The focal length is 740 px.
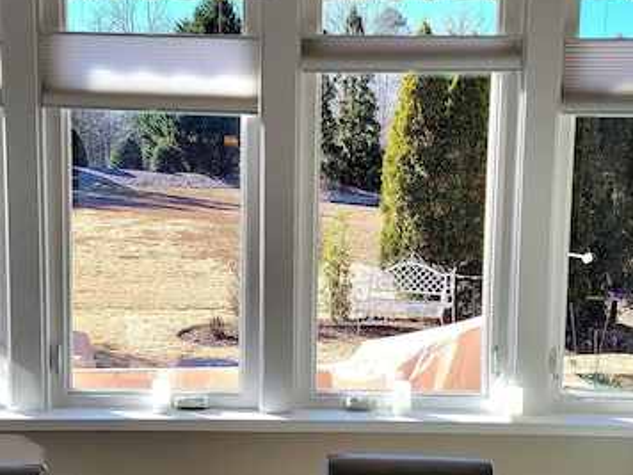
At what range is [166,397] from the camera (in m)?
2.88

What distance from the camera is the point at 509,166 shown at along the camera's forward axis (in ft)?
9.53

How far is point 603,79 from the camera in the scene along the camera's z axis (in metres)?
2.83

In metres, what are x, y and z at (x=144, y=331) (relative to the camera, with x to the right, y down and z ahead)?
(-0.69, 0.38, 2.95)

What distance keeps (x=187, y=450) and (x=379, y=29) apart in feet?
5.88

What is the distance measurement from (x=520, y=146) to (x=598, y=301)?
705 millimetres

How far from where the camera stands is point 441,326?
3008mm

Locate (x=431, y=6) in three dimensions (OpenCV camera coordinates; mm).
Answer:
(437, -887, 2857)

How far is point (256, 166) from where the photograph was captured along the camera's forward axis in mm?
2869

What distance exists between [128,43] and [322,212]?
38.5 inches

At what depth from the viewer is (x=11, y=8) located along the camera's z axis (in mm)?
2677

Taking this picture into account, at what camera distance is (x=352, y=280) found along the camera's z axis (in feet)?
9.74

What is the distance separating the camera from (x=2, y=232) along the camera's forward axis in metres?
2.83

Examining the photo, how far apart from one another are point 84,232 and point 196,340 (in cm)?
62

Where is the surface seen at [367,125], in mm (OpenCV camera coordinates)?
(196, -439, 2910)

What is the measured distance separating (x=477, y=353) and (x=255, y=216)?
3.45 ft

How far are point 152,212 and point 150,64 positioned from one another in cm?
57

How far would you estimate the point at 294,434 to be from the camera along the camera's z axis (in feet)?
9.43
